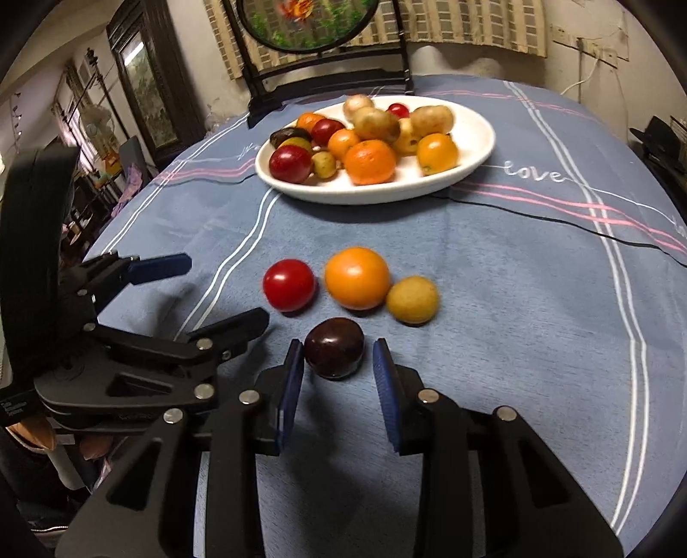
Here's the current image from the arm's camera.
Prompt: Sorting the small red fruit at (x=290, y=161) and the yellow fruit at (x=413, y=297) by pixel row counted from the top, smallest first, which ends up first in the list: the yellow fruit at (x=413, y=297) or the small red fruit at (x=290, y=161)?
(1) the yellow fruit (2) the small red fruit
Response: (2)

Prompt: In the camera image, which one lacks the other on its left side: the small red fruit at (x=290, y=161) or the yellow fruit at (x=413, y=297)?
(1) the yellow fruit (2) the small red fruit
Response: (2)

